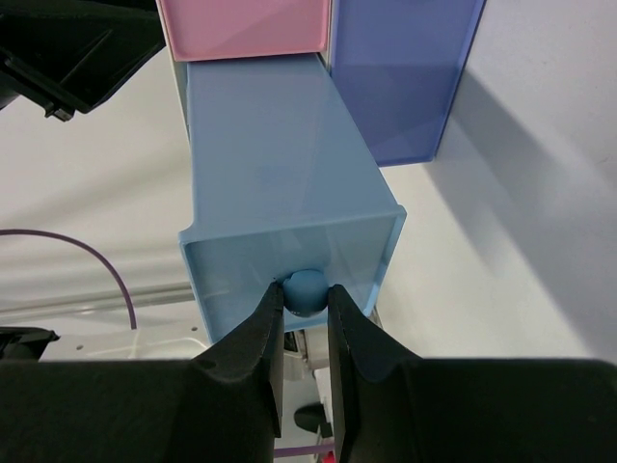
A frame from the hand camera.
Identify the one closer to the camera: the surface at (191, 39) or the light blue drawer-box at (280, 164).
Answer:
The light blue drawer-box at (280, 164)
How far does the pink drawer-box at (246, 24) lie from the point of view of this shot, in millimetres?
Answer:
Roughly 177 mm
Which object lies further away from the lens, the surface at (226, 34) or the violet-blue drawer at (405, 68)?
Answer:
The violet-blue drawer at (405, 68)
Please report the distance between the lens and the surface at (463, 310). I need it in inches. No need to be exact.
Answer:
Roughly 10 in
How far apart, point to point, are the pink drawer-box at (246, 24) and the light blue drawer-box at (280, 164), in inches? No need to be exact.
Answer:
Roughly 3 in
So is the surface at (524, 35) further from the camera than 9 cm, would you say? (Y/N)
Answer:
Y
